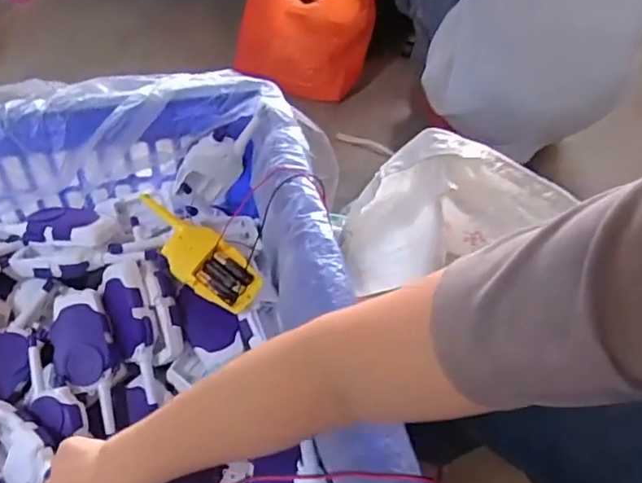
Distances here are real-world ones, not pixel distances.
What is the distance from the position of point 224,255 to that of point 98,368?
18.2cm

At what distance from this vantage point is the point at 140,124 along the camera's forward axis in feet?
2.056

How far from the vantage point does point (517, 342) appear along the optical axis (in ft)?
0.856

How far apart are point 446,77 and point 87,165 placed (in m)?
0.718

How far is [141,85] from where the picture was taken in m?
0.644

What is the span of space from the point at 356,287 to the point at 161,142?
295 millimetres

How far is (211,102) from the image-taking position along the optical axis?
629 mm

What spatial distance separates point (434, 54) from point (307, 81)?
0.324 meters

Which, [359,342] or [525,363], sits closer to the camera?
[525,363]

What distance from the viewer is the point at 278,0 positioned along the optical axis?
3.974 ft

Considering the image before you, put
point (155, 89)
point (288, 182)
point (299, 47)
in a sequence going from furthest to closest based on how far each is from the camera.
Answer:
point (299, 47)
point (155, 89)
point (288, 182)

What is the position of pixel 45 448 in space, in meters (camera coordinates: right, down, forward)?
(-0.262, 0.197, 0.499)

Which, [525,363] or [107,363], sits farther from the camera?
[107,363]

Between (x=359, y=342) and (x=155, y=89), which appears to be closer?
(x=359, y=342)

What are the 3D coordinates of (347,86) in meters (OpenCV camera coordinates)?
(0.052, -0.351, 1.375)

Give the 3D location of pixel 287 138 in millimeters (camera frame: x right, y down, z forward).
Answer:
(-36, -102, 584)

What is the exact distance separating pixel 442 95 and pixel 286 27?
0.369m

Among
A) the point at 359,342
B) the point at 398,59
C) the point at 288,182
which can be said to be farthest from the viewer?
the point at 398,59

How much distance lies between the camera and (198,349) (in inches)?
24.16

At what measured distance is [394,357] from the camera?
323 mm

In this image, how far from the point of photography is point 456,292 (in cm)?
28.4

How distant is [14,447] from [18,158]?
0.313m

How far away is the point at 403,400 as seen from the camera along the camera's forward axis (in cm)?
32.2
